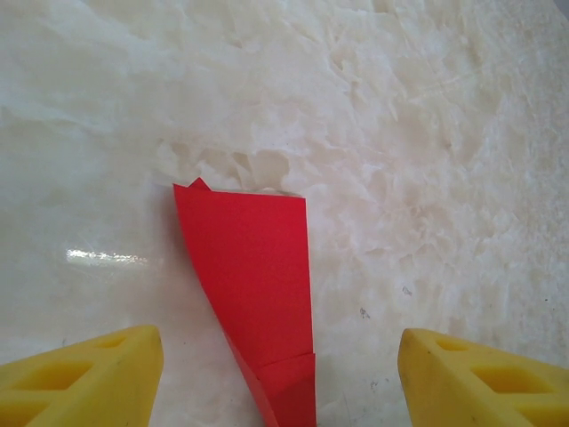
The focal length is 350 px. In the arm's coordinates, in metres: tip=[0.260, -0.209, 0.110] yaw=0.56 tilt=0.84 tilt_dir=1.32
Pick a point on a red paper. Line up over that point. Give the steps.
Red paper: pixel (245, 239)
Going straight down, the gripper lands at: (156, 299)
Gap right in the picture ≈ 0.046 m
Gap up in the picture ≈ 0.030 m
Picture right, in the arm's axes = (cos(yaw), sin(yaw)) = (cos(0.56), sin(0.56)) = (0.847, 0.531)
Picture up, in the arm's axes = (-sin(yaw), cos(yaw)) = (-0.531, 0.847)
Move = gap right * picture right + gap up * picture up = 0.046 * (0.847, 0.531) + 0.030 * (-0.531, 0.847) = (0.023, 0.050) m
New position = tip + move = (0.260, -0.209) + (0.023, 0.050) = (0.283, -0.159) m
Distance to move = sqrt(0.023^2 + 0.050^2) = 0.055 m
Already lined up (within 0.02 m)? 0.055 >= 0.02, so no
